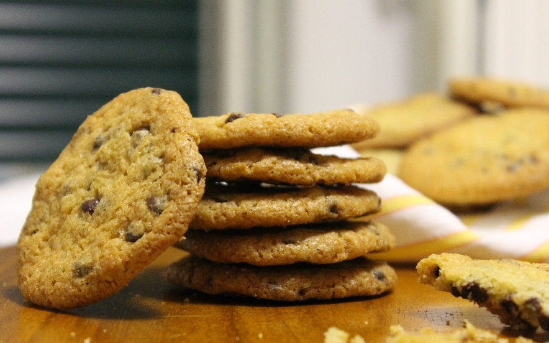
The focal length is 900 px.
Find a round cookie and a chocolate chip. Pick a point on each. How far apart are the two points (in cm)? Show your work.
Round cookie: pixel (285, 279), depth ≈ 27.7 cm
Chocolate chip: pixel (471, 292), depth ≈ 25.5 cm
Difference in the image plane ≈ 5.2 cm
Depth difference = 27.7 - 25.5 = 2.2 cm
Total distance = √(difference in the image plane² + depth difference²) = √(5.2² + 2.2²) = 5.6 cm
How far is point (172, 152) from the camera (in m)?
0.262
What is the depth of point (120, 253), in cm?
25.6
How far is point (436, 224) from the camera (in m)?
0.336
